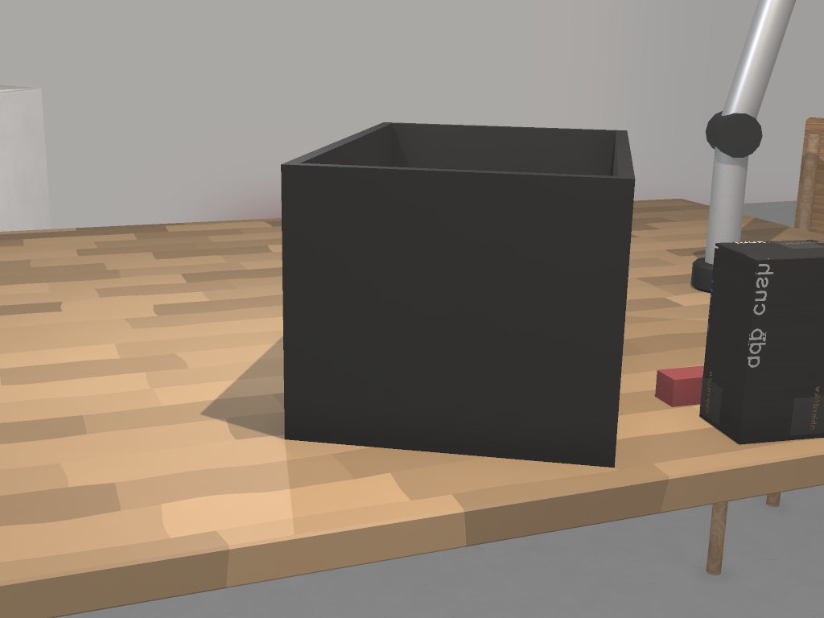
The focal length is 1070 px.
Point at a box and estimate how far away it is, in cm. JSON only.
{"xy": [765, 342], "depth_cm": 84.3}
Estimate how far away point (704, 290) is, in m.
1.362
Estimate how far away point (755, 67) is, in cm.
129.4
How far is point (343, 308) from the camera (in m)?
0.819
